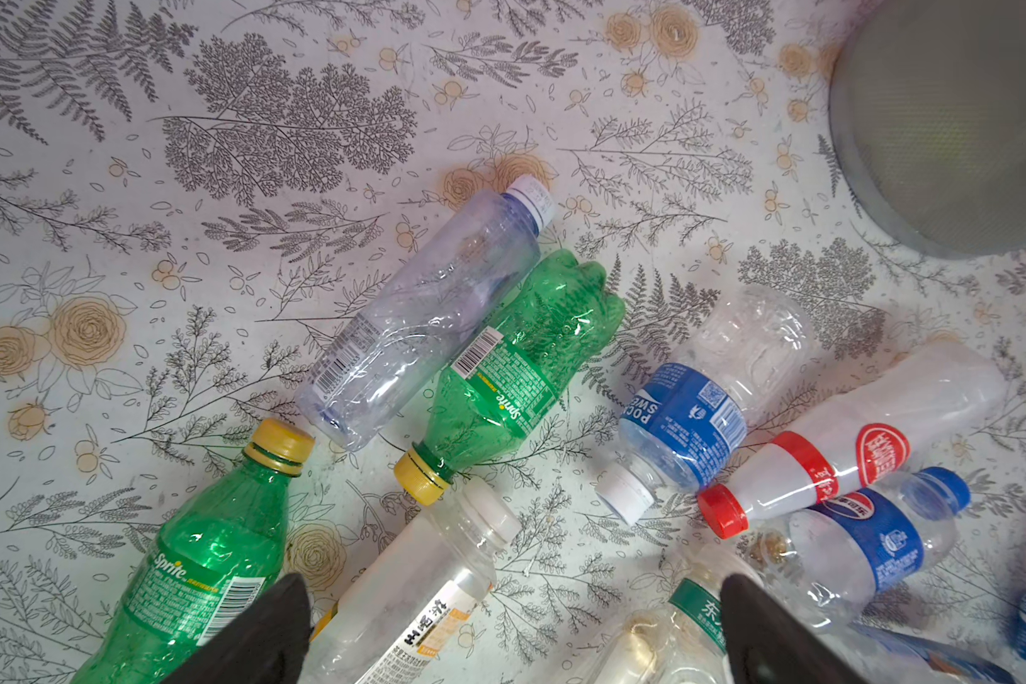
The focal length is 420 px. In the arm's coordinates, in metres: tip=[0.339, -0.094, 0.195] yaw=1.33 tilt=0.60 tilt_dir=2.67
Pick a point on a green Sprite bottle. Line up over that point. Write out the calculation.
Green Sprite bottle: pixel (508, 377)
Where the gripper would land: (472, 484)
Gap right in the picture ≈ 0.016 m
Gap up in the picture ≈ 0.055 m
Picture right, in the arm's axes = (cos(yaw), sin(yaw)) = (cos(1.33), sin(1.33)) = (0.238, 0.971)
Picture up, in the arm's axes = (-sin(yaw), cos(yaw)) = (-0.971, 0.238)
Move = gap right · picture right + gap up · picture up = 0.016 · (0.238, 0.971) + 0.055 · (-0.971, 0.238) = (-0.050, 0.029) m
Goal = tip + move = (0.339, -0.094) + (-0.050, 0.029) = (0.289, -0.065) m
Length of the move = √((-0.050)² + 0.029²) = 0.058 m
Lined up before moving (within 0.02 m)? 0.058 ≥ 0.02, so no
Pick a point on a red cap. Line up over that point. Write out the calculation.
Red cap: pixel (722, 511)
Where the gripper would land: (472, 484)
Gap right in the picture ≈ 0.164 m
Gap up in the picture ≈ -0.023 m
Picture right, in the arm's axes = (cos(yaw), sin(yaw)) = (cos(1.33), sin(1.33)) = (0.238, 0.971)
Picture up, in the arm's axes = (-sin(yaw), cos(yaw)) = (-0.971, 0.238)
Move = gap right · picture right + gap up · picture up = 0.164 · (0.238, 0.971) + (-0.023) · (-0.971, 0.238) = (0.061, 0.154) m
Goal = tip + move = (0.339, -0.094) + (0.061, 0.154) = (0.400, 0.060) m
Length of the move = √(0.061² + 0.154²) = 0.166 m
Lined up before moving (within 0.02 m)? 0.166 ≥ 0.02, so no
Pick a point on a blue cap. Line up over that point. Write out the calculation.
Blue cap: pixel (945, 480)
Where the gripper would land: (472, 484)
Gap right in the picture ≈ 0.330 m
Gap up in the picture ≈ -0.007 m
Picture right, in the arm's axes = (cos(yaw), sin(yaw)) = (cos(1.33), sin(1.33)) = (0.238, 0.971)
Picture up, in the arm's axes = (-sin(yaw), cos(yaw)) = (-0.971, 0.238)
Move = gap right · picture right + gap up · picture up = 0.330 · (0.238, 0.971) + (-0.007) · (-0.971, 0.238) = (0.085, 0.319) m
Goal = tip + move = (0.339, -0.094) + (0.085, 0.319) = (0.424, 0.225) m
Length of the move = √(0.085² + 0.319²) = 0.330 m
Lined up before moving (within 0.02 m)? 0.330 ≥ 0.02, so no
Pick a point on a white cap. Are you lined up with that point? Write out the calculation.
White cap: pixel (525, 188)
Where the gripper would land: (472, 484)
Gap right in the picture ≈ 0.030 m
Gap up in the picture ≈ 0.165 m
Picture right, in the arm's axes = (cos(yaw), sin(yaw)) = (cos(1.33), sin(1.33)) = (0.238, 0.971)
Picture up, in the arm's axes = (-sin(yaw), cos(yaw)) = (-0.971, 0.238)
Move = gap right · picture right + gap up · picture up = 0.030 · (0.238, 0.971) + 0.165 · (-0.971, 0.238) = (-0.153, 0.068) m
Goal = tip + move = (0.339, -0.094) + (-0.153, 0.068) = (0.186, -0.026) m
Length of the move = √((-0.153)² + 0.068²) = 0.167 m
Lined up (within 0.02 m)? 0.167 ≥ 0.02, so no
